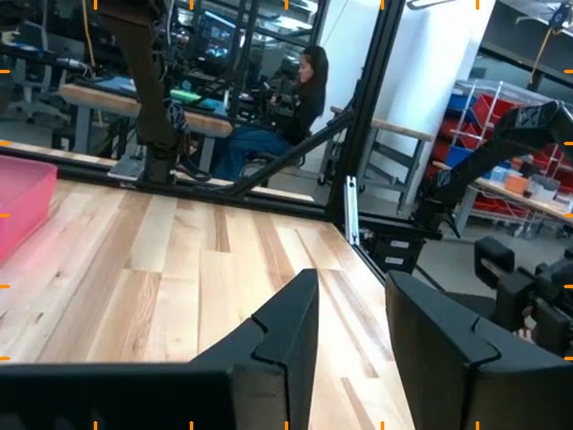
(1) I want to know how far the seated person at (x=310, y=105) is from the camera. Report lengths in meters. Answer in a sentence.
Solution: In camera coordinates, the seated person at (x=310, y=105) has a depth of 2.47 m.
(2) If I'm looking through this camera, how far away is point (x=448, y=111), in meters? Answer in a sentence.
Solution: From the lens, point (x=448, y=111) is about 4.05 m away.
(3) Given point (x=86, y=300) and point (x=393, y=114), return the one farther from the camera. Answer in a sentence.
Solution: Checking point (x=86, y=300) against point (x=393, y=114), the farther from the camera turns out to be point (x=393, y=114).
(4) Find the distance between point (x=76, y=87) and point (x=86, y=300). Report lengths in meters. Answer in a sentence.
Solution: The 3D distance between point (x=76, y=87) and point (x=86, y=300) comes to 1.69 m.
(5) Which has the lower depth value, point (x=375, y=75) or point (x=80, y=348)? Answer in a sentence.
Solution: The nearer to the camera, of point (x=375, y=75) and point (x=80, y=348), is point (x=80, y=348).
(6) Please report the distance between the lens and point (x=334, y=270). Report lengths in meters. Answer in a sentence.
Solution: The depth of point (x=334, y=270) is 0.59 m.
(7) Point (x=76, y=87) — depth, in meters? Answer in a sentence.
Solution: Relative to the camera, point (x=76, y=87) sits at a depth of 1.78 m.
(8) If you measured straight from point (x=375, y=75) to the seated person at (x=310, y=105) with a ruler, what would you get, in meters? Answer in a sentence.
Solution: Point (x=375, y=75) and the seated person at (x=310, y=105) sit about 1.80 m from each other.
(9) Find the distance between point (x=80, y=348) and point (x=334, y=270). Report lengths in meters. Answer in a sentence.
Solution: Between point (x=80, y=348) and point (x=334, y=270), the distance is 0.36 m.
